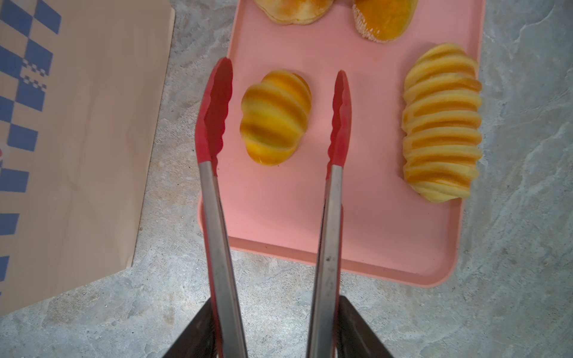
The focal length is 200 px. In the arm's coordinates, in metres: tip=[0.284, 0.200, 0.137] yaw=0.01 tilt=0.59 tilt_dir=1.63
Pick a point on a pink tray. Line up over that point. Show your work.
Pink tray: at (400, 240)
Spot straight below the gripper: (277, 258)
Error right in the image ≈ 0.132 m
Error up in the image ≈ 0.018 m
Image right, in the arm's axes = (cos(yaw), sin(yaw)) = (cos(0.01), sin(0.01)) = (1.000, 0.010)
Image up, in the arm's axes = (-sin(yaw), cos(yaw)) = (-0.010, 1.000)
Move = error right × image right + error up × image up = 0.132 × (1.000, 0.010) + 0.018 × (-0.010, 1.000) = (0.132, 0.019) m
New position = tip + move = (0.284, 0.200) + (0.132, 0.019) = (0.416, 0.219) m
Length of the move = √(0.132² + 0.019²) = 0.133 m
Lined up before moving (within 0.02 m)? 0.133 ≥ 0.02, so no
